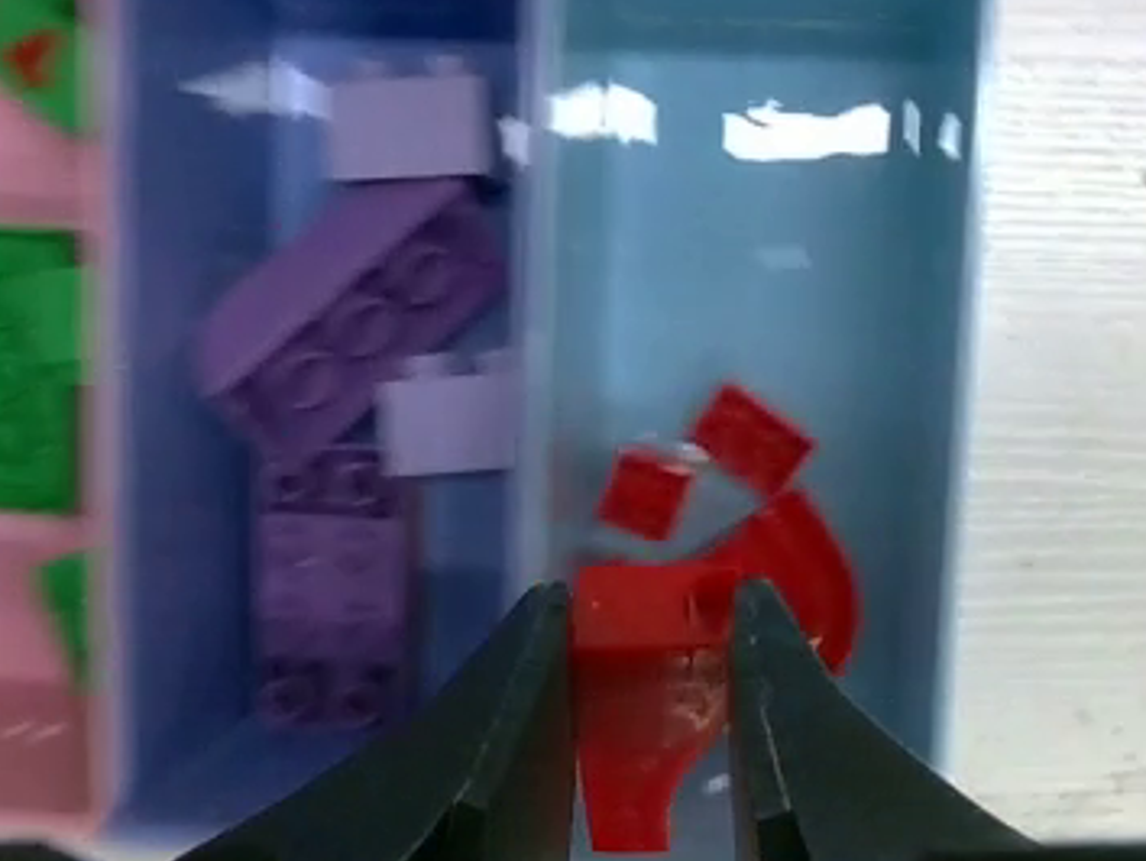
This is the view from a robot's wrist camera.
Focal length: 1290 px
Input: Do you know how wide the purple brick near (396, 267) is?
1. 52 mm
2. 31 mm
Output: 2. 31 mm
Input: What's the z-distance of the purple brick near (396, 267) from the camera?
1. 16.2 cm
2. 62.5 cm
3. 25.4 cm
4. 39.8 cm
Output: 3. 25.4 cm
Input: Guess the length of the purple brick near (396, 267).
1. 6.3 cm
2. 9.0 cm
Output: 1. 6.3 cm
